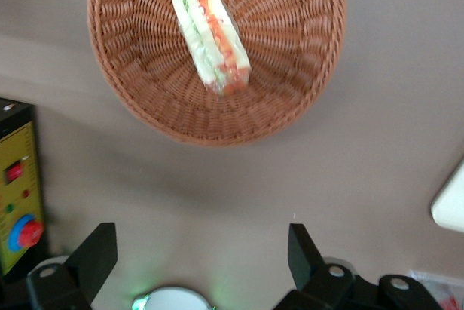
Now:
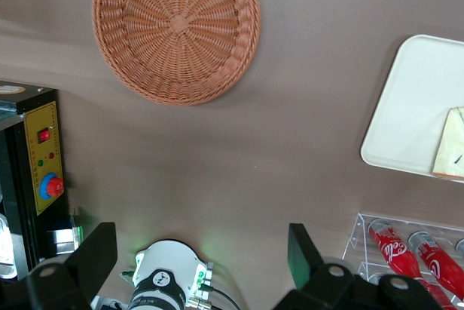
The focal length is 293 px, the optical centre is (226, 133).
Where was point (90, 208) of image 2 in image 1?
hidden
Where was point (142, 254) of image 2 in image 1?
[141, 303]
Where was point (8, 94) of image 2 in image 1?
out of view
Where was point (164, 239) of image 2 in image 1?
[169, 286]
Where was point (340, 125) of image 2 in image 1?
[412, 176]
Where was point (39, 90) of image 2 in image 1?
[7, 108]
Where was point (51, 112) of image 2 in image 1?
[25, 137]
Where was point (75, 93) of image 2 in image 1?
[60, 111]
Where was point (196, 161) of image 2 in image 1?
[219, 205]
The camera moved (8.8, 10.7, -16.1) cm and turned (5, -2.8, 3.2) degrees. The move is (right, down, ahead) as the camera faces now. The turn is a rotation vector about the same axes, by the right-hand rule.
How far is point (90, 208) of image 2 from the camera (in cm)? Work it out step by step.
Match in image 1: hidden, so can't triangulate
Estimated depth ≈ 73.7 cm
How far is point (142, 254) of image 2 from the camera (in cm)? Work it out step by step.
Match in image 1: (141, 303)
Lens distortion: small
Corrected for the turn = (141, 303) rotated by (-5, 2.8, -3.2) degrees = (163, 341)
Shift in y = 341 - 254 = 87 px
Pixels from centre = 341 - 133 = 208 px
Depth = (focal length × move down - pixels from centre × move ahead) / shift = (293 × 10.7 - 208 × (-16.1)) / 87 = (3135.1 - (-3348.8)) / 87 = 6483.9 / 87 = 74.5 cm
